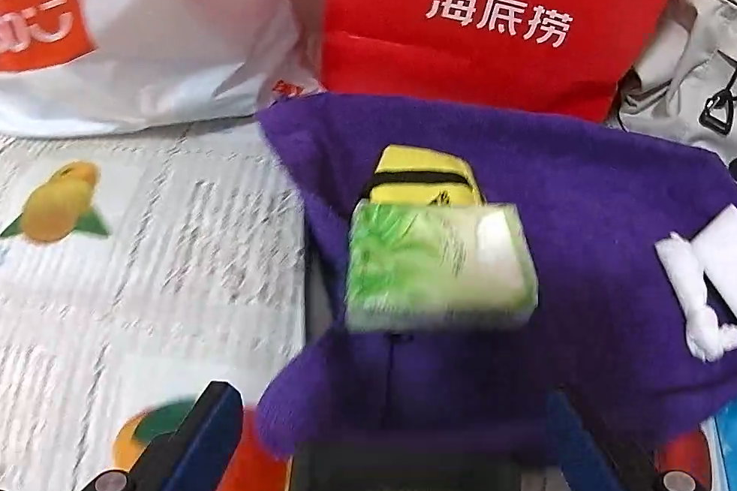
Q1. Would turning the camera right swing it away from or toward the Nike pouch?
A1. toward

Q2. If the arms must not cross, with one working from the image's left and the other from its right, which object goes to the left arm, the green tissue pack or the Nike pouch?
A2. the green tissue pack

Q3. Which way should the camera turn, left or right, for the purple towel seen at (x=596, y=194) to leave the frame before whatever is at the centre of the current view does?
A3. left

